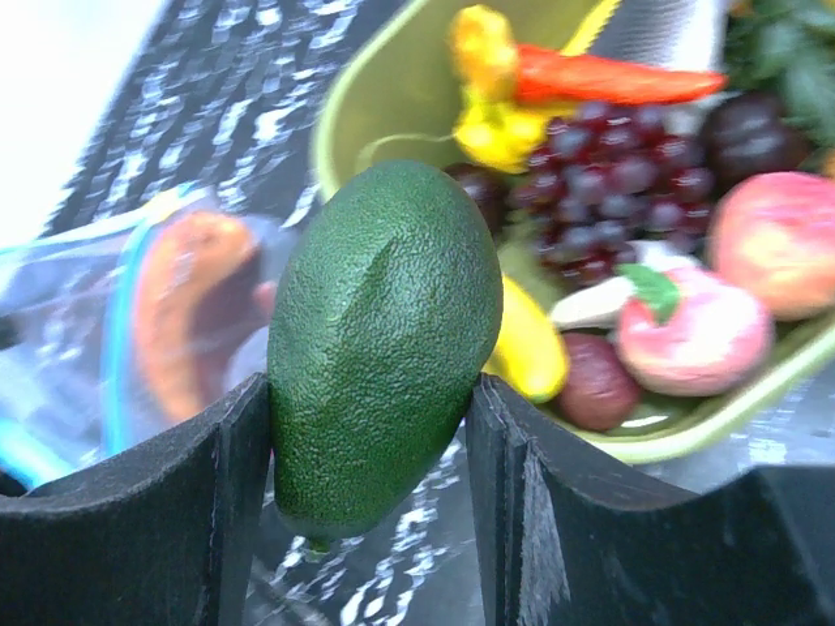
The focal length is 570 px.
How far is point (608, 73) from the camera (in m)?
0.319
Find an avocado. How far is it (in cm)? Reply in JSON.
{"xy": [389, 290], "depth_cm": 11.8}
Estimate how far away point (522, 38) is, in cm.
38.1
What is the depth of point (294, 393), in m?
0.124
